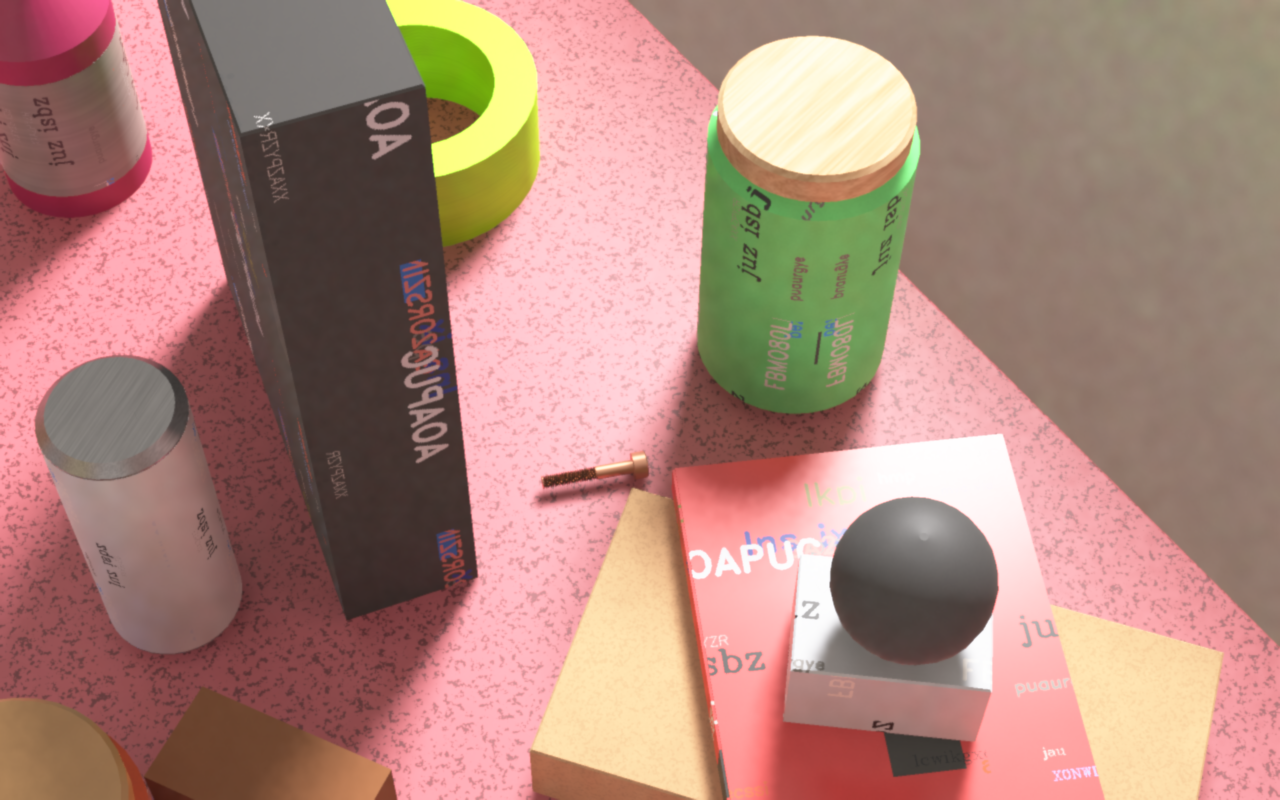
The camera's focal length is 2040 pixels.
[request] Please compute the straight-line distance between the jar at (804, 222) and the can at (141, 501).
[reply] Around 26.2 centimeters.
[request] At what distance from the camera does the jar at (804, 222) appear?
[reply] 76.3 centimeters or so.
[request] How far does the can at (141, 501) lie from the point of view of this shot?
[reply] Maybe 71.0 centimeters.
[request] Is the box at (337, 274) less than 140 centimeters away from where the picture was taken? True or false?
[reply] true
